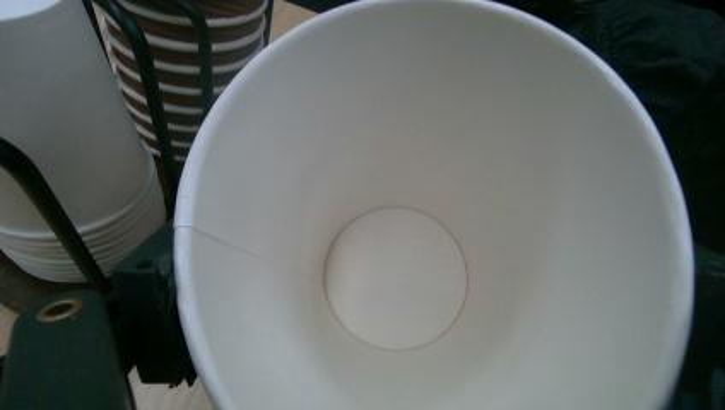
**Question:** What is the depth value of the surface at x=517, y=281? Roughly is fine.
**Answer:** about 96mm

**Question:** How far is the surface at x=161, y=195 from me, looking through this camera? Roughly is fine.
**Answer:** about 211mm

**Question:** Please identify which of the surface at x=671, y=226 and the surface at x=100, y=166 is nearest the camera.
**Answer:** the surface at x=671, y=226

**Question:** From the viewpoint of this shot, is the surface at x=642, y=128 under 40mm away? Reply YES or NO.
**Answer:** NO

**Question:** Between the surface at x=74, y=238 and the surface at x=146, y=178, which is nearer the lens?
**Answer:** the surface at x=74, y=238

